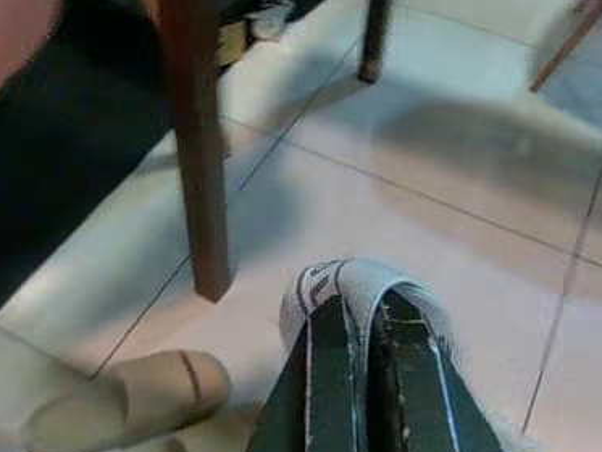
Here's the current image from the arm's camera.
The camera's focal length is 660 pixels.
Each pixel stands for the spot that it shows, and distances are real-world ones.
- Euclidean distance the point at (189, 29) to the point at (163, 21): 3.2 cm
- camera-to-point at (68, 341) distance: 98.7 cm
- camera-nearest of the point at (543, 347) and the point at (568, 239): the point at (543, 347)
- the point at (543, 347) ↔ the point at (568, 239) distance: 25.6 cm
